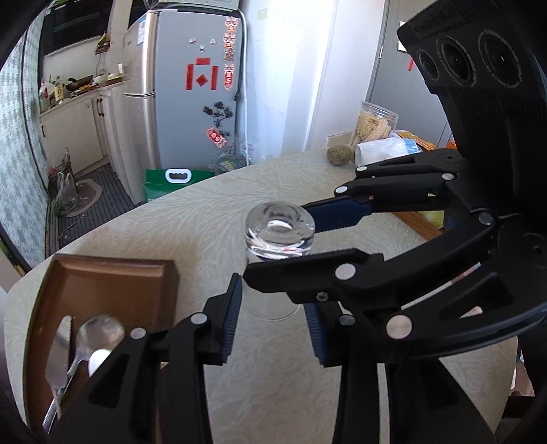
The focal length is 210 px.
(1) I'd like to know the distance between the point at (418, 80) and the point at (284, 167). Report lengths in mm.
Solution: 1310 millimetres.
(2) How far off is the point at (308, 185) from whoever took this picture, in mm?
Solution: 357 millimetres.
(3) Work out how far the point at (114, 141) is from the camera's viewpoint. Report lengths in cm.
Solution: 82.0 centimetres.
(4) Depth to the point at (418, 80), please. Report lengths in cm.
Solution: 84.6 centimetres.
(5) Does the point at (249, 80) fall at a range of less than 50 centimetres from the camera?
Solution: No.
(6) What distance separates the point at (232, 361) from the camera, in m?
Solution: 0.147 metres.
